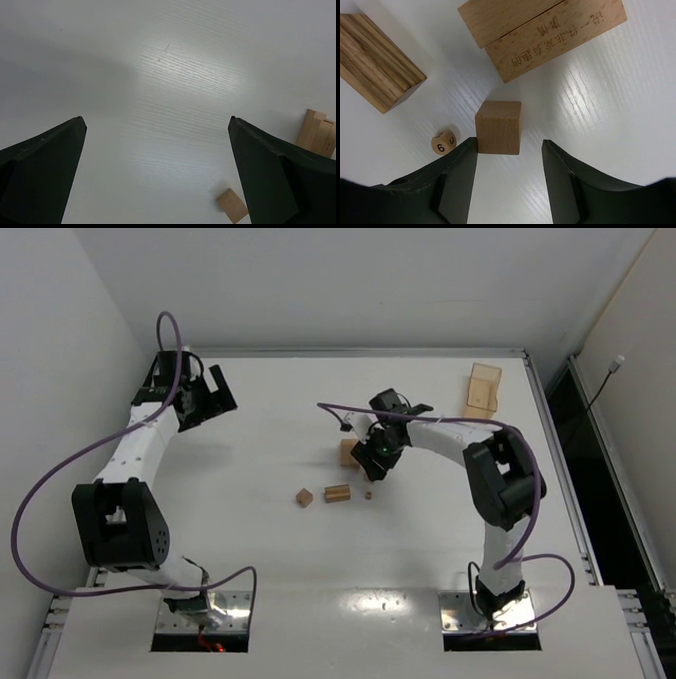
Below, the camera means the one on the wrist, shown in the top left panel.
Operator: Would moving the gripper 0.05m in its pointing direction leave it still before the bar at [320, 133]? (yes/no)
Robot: yes
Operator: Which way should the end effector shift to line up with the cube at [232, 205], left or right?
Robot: right
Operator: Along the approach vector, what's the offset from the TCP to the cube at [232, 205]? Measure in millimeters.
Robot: 16
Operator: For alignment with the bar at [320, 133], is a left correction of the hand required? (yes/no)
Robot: no
